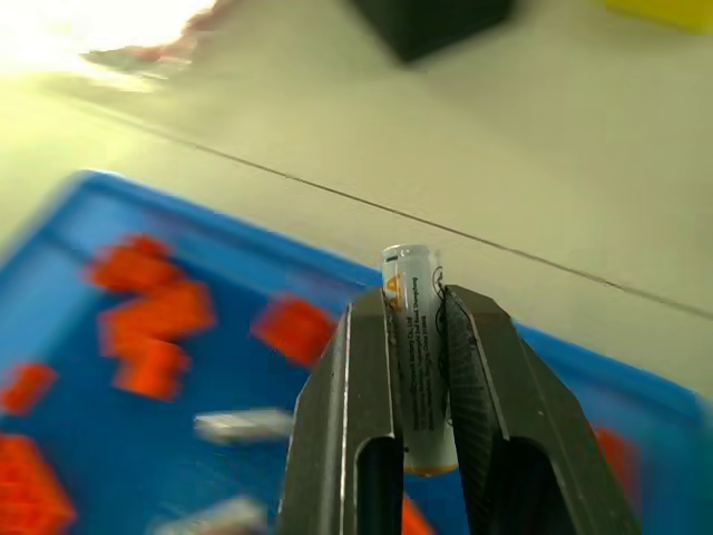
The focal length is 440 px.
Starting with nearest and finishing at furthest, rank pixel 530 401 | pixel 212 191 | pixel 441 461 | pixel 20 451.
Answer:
pixel 530 401 → pixel 441 461 → pixel 20 451 → pixel 212 191

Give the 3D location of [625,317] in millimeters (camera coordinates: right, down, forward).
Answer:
(146, 27, 233)

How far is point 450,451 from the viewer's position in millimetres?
85

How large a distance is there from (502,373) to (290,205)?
256mm

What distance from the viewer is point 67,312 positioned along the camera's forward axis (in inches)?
11.01

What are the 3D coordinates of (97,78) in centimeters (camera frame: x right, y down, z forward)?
(-23.5, -17.5, 40.2)

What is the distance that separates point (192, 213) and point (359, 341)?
213mm

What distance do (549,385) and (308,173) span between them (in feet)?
0.905

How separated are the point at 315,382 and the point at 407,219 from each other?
23.0 centimetres

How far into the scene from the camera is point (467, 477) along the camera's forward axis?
0.230 ft

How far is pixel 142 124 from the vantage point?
1.211 feet

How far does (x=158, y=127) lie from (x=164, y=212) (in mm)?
135

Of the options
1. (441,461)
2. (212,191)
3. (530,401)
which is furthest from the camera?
(212,191)

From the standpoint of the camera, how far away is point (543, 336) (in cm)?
20.6

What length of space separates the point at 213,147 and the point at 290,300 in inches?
6.52

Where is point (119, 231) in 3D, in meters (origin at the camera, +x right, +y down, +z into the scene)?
(-0.154, -0.024, 0.290)

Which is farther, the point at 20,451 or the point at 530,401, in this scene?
the point at 20,451

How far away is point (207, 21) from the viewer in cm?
41.2

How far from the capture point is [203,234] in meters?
0.262

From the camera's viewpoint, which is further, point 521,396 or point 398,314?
point 398,314

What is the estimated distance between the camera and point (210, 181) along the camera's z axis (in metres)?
0.327

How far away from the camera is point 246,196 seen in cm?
31.3
